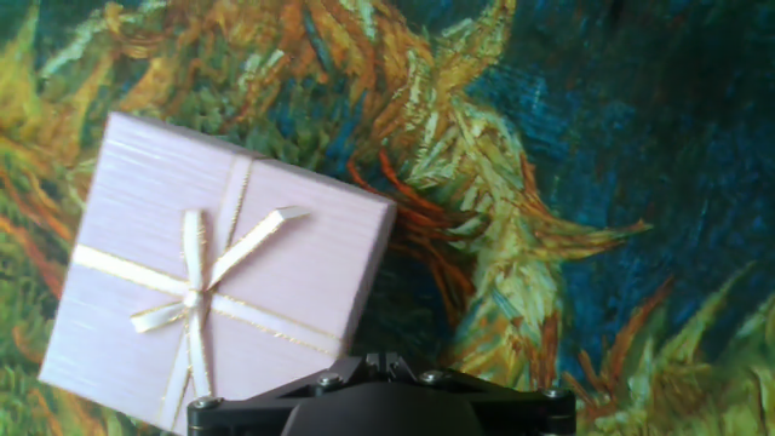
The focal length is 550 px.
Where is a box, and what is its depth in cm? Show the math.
Location: (184, 194)
Opposite edges: (77, 245), (351, 339)
Size in the image = √((351 − 77)² + (339 − 245)²) = 290 px
Actual size ≈ 14.7 cm
Distance from the camera = focal length × actual size / size in the image = 550 × 14.7 / 290 = 27.9 cm
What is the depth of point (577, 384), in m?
0.335
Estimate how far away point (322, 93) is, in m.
0.339
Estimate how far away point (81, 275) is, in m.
0.280
